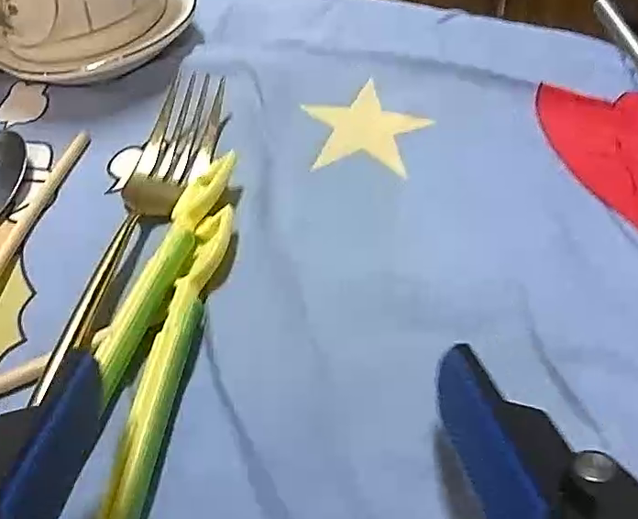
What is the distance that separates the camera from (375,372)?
14.7cm

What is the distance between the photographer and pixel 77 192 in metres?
0.19

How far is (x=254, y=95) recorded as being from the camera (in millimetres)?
222

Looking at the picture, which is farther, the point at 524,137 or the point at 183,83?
the point at 183,83

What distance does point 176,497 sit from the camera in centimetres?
12.6

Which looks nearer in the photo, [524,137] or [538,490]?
[538,490]

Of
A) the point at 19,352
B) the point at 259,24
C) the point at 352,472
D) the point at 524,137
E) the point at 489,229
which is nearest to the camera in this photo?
the point at 352,472

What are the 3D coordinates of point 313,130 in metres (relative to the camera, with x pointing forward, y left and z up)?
(0.208, 0.002, 0.048)

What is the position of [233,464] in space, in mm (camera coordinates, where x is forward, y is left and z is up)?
(132, 20, -51)

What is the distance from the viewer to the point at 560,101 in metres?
0.22

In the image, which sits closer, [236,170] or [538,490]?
[538,490]

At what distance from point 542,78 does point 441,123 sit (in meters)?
0.06

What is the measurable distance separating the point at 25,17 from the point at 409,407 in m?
0.20

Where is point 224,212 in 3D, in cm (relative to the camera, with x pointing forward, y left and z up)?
(17.4, 3.0, 1.5)

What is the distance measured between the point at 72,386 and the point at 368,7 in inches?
9.34

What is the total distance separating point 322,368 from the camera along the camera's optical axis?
148 millimetres

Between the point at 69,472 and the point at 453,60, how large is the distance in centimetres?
21.9

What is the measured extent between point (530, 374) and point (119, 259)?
0.13m

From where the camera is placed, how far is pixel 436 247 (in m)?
0.17

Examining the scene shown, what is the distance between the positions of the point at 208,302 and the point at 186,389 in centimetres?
2.8

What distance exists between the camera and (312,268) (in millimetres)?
169

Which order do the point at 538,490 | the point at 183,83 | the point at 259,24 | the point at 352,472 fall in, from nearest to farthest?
1. the point at 538,490
2. the point at 352,472
3. the point at 183,83
4. the point at 259,24

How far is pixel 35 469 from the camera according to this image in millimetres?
78
